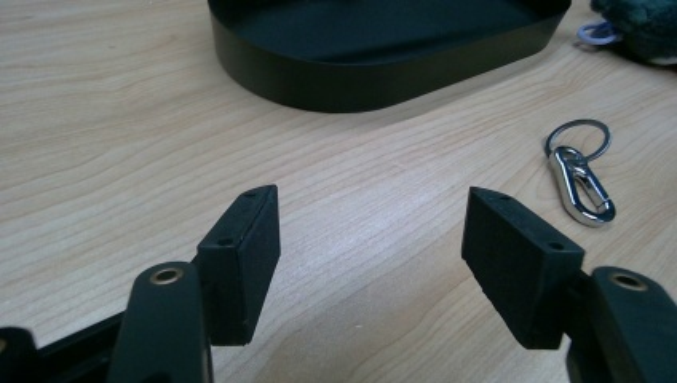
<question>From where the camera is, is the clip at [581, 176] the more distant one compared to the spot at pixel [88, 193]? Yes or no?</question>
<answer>Yes.</answer>
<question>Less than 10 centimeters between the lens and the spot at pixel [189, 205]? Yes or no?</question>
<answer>No.</answer>
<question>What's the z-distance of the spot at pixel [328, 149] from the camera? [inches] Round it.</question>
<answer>Close to 7 inches.</answer>
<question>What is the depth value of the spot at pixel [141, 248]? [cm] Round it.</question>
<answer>The depth is 14 centimeters.</answer>
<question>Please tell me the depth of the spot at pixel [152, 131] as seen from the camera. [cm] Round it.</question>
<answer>18 centimeters, roughly.</answer>
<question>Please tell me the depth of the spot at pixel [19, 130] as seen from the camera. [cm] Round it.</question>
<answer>Estimated at 17 centimeters.</answer>
